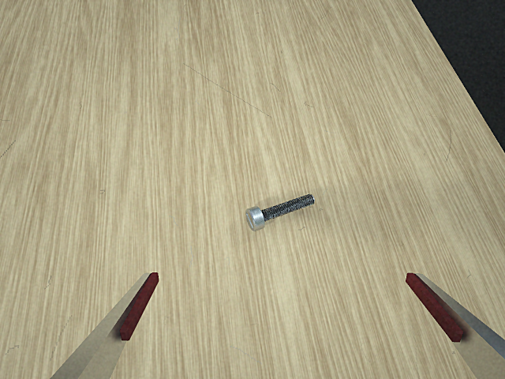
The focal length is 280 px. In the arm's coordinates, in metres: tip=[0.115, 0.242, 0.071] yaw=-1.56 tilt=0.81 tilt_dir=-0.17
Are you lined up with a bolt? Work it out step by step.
Bolt: at (259, 216)
Going straight down, the gripper lands at: (252, 292)
Offset right in the picture ≈ 0.001 m
Offset up in the picture ≈ 0.043 m
Picture right, in the arm's axes = (cos(yaw), sin(yaw)) = (cos(-1.56), sin(-1.56)) = (0.011, -1.000)
Picture up, in the arm's axes = (-sin(yaw), cos(yaw)) = (1.000, 0.011)
Move = offset right × picture right + offset up × picture up = 0.001 × (0.011, -1.000) + 0.043 × (1.000, 0.011) = (0.043, -0.001) m
Target = tip + move = (0.115, 0.242) + (0.043, -0.001) = (0.158, 0.241) m
Distance to move = √(0.043² + (-0.001)²) = 0.043 m
Lined up (within 0.02 m)? 0.043 ≥ 0.02, so no
